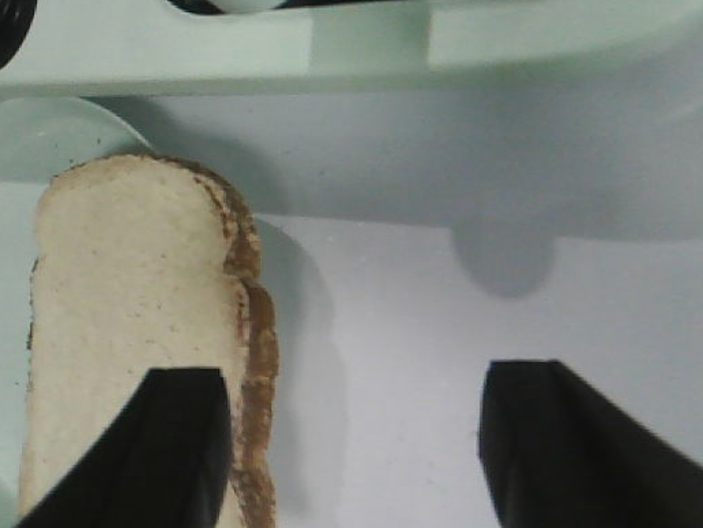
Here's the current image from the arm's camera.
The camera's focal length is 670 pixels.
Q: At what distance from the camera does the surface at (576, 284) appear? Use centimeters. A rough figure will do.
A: 20 centimeters.
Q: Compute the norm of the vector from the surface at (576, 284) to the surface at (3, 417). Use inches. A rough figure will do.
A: 10 inches.
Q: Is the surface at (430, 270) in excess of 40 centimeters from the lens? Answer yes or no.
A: No.
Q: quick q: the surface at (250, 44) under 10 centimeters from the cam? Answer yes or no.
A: No.
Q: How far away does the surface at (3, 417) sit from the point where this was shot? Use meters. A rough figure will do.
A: 0.31 meters.
